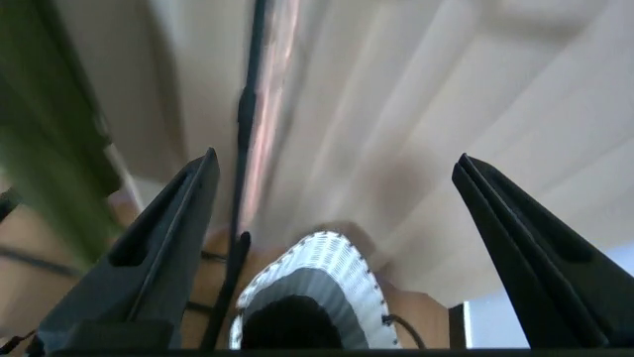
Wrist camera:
Judging by eye, the spot at pixel column 395, row 246 is 103.3 cm from the camera.
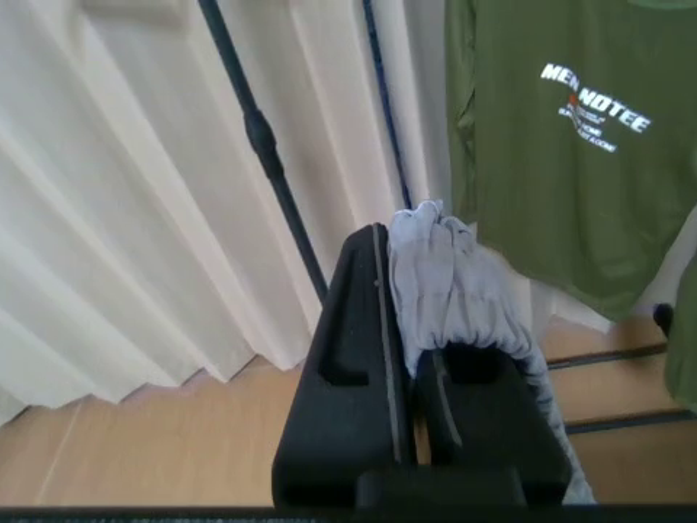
Judging by eye, the spot at pixel column 13, row 461 is 152.0 cm from the camera.
